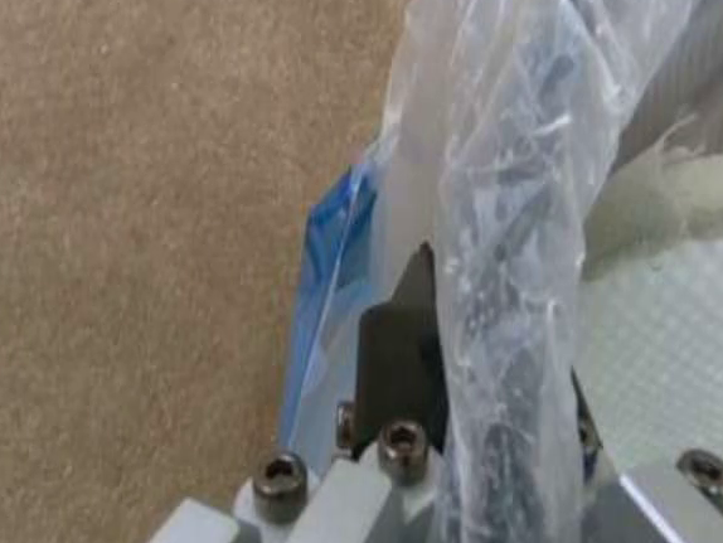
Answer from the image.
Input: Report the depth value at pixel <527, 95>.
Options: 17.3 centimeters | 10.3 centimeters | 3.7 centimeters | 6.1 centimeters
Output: 10.3 centimeters
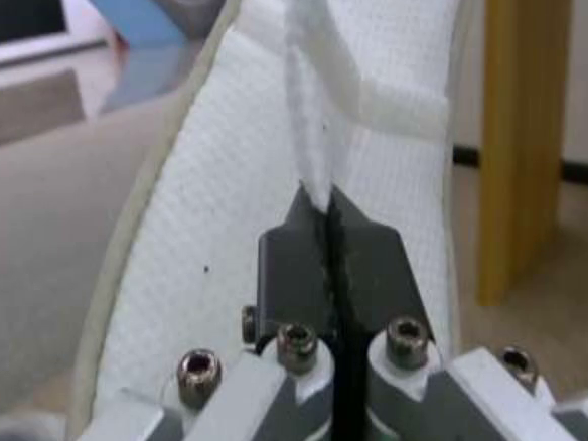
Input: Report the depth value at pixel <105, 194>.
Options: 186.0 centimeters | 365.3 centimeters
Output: 186.0 centimeters
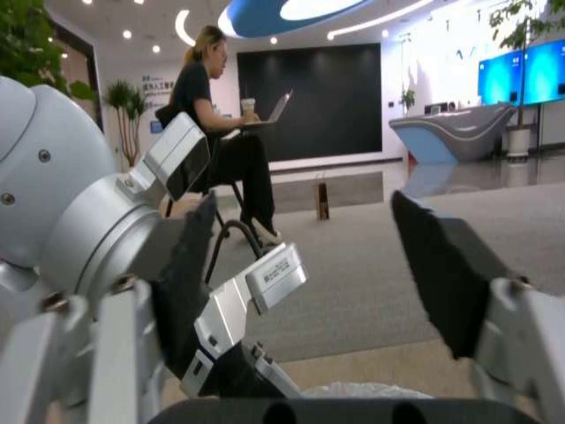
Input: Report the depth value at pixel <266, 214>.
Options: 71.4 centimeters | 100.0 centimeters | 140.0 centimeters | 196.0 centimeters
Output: 196.0 centimeters
